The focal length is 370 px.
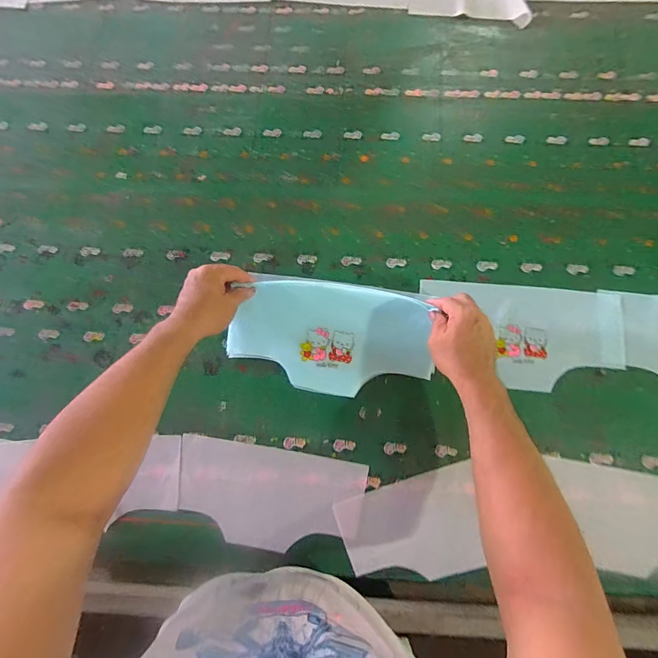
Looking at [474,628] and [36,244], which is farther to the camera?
[36,244]

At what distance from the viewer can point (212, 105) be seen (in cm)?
73.3

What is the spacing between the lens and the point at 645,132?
2.258ft

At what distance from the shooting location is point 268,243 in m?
0.653

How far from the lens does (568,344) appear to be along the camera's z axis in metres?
0.595

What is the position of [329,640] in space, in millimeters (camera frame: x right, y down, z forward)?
(1, 269, 320)

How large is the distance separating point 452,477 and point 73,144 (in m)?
0.921

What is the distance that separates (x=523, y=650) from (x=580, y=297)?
51.1 cm

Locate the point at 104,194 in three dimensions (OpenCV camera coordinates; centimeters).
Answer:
(-41.7, -25.0, 68.8)

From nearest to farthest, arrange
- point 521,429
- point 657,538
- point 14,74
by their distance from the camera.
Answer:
point 521,429, point 657,538, point 14,74

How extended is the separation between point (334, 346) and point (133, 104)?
639mm

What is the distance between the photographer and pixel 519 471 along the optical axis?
403mm

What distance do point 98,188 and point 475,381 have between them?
733mm

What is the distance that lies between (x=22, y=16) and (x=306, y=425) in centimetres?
107.8

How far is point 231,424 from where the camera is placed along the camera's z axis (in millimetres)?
576

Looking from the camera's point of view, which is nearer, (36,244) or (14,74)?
(36,244)

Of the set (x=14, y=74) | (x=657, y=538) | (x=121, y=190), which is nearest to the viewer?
(x=657, y=538)

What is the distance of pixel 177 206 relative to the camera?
0.665 m

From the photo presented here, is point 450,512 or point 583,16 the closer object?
point 450,512

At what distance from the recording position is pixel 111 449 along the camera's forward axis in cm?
36.9

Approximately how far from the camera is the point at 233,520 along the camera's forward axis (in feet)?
1.774

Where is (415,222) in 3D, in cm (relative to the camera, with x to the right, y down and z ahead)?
(15.3, -18.8, 65.8)

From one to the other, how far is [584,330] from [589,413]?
13.4 cm
